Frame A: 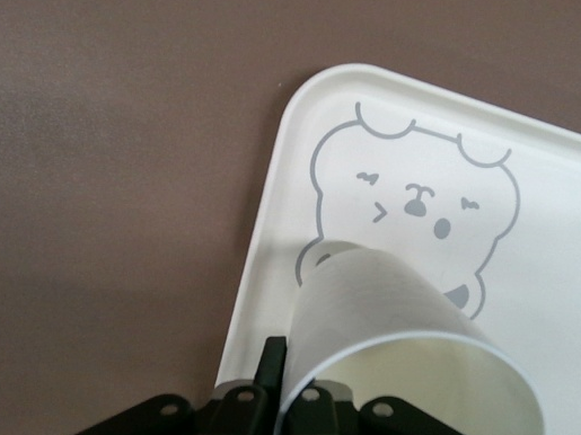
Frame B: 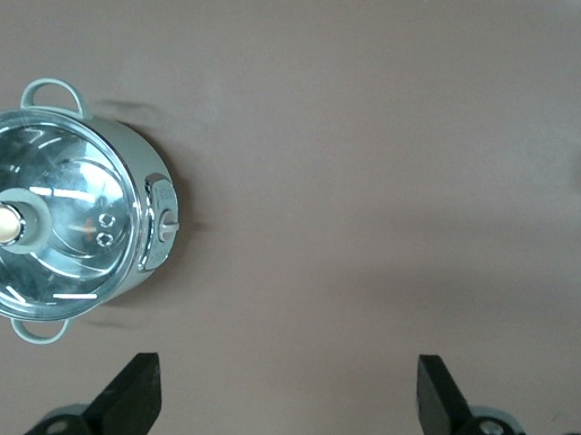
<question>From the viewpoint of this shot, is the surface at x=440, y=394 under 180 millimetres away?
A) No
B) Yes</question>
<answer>B</answer>
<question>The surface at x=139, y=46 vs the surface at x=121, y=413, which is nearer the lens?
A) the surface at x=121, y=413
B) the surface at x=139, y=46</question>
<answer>A</answer>
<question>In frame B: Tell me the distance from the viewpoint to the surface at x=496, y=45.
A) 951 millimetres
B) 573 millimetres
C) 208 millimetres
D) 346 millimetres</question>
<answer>B</answer>
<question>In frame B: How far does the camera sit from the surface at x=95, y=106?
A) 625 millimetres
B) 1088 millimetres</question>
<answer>A</answer>
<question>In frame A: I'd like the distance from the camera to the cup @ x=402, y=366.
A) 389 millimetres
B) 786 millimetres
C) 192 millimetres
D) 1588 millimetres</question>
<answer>C</answer>
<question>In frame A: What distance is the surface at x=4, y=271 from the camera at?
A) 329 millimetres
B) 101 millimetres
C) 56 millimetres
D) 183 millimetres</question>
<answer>D</answer>
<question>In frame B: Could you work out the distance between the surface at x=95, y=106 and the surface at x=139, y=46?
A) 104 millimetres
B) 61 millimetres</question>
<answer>A</answer>
